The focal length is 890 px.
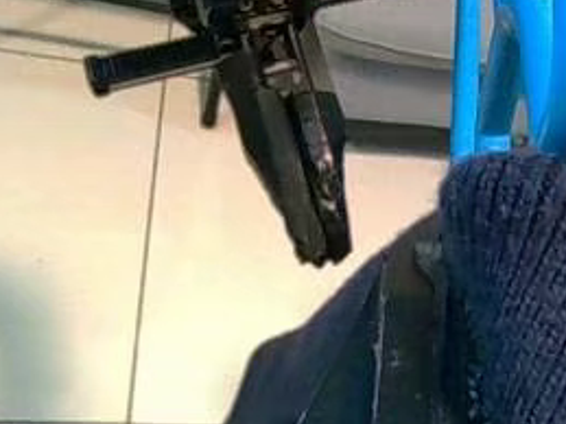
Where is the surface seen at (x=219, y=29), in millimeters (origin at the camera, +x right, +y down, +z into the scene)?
(-20, -59, 290)

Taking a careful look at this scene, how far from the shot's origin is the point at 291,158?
28.8 centimetres

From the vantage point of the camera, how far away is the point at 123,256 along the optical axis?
3.551ft

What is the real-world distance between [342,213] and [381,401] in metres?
0.215

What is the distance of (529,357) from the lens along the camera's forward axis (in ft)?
0.214

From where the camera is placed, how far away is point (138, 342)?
3.402 feet

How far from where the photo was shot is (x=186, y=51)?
30.5 cm

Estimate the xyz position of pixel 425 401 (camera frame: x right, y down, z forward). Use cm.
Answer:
(1.2, 1.5, 7.3)

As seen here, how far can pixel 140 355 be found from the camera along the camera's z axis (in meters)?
1.031

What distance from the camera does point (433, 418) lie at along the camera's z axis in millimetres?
71

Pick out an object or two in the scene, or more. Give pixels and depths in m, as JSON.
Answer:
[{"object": "knit fabric", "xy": [558, 344], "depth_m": 0.064}]

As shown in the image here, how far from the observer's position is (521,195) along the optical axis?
0.067 metres
